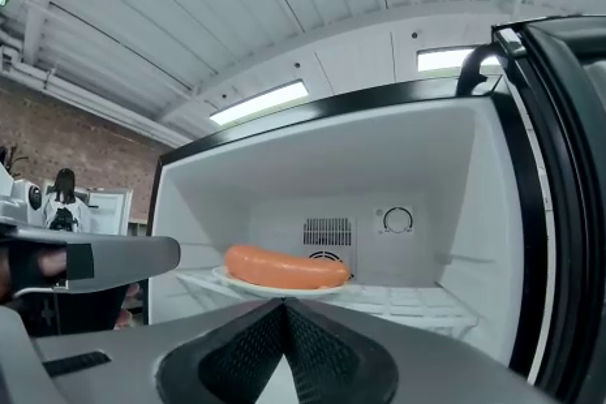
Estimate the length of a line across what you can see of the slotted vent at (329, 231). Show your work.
Real size ≈ 8.4 cm
Edges: (304, 231), (351, 231)
Size in pixels = 351 - 304 = 47 px
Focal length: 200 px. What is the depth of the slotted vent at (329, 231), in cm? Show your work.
Distance = focal length · real size / size in pixels = 200 · 8.4 / 47 = 35.7 cm
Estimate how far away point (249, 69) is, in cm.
166.2
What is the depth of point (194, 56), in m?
1.66
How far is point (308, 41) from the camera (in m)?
1.38
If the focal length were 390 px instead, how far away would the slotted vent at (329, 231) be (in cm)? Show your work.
Distance = focal length · real size / size in pixels = 390 · 8.4 / 47 = 69.7 cm
